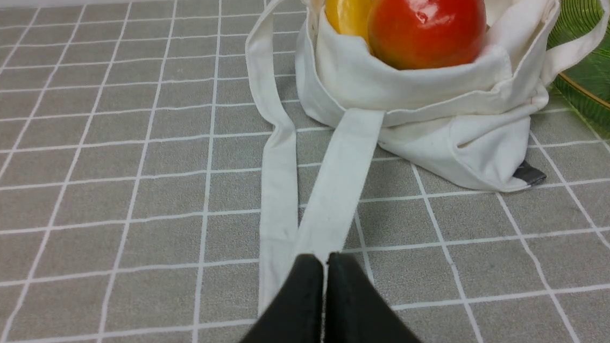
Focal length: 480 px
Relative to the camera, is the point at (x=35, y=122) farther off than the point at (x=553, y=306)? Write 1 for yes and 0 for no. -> 1
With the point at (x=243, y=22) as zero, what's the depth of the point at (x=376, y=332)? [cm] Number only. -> -43.0
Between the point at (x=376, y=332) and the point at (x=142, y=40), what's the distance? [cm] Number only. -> 46.5
